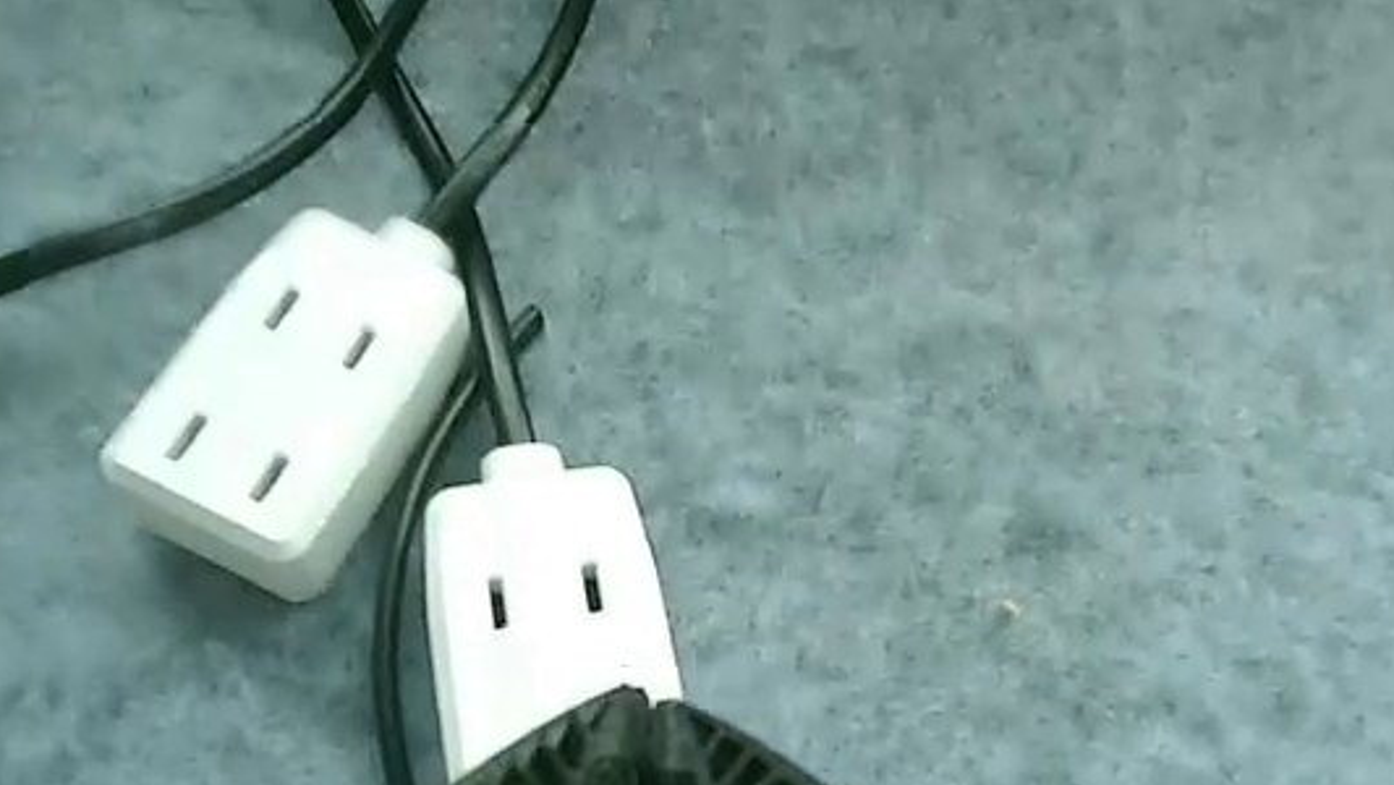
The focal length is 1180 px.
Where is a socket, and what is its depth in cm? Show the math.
Pixel: (537, 592)
Opposite edges: (427, 624), (657, 576)
Apparent size = √((657 − 427)² + (624 − 576)²) = 235 px
Actual size ≈ 2.9 cm
Distance = focal length × actual size ÷ apparent size = 1180 × 2.9 ÷ 235 = 14.6 cm
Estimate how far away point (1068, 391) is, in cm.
19.3
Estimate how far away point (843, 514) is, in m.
0.180
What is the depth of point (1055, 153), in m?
0.216
